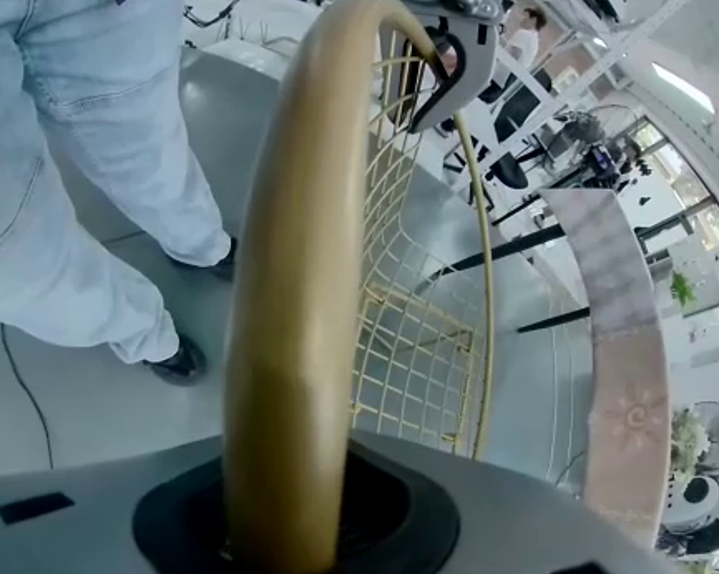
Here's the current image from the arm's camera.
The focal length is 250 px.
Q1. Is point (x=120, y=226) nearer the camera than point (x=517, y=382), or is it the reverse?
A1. Point (x=120, y=226)

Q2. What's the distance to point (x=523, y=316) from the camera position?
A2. 1.56 m

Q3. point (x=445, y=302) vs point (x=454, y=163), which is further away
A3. Point (x=454, y=163)

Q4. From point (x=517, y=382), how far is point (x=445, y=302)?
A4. 0.70 m

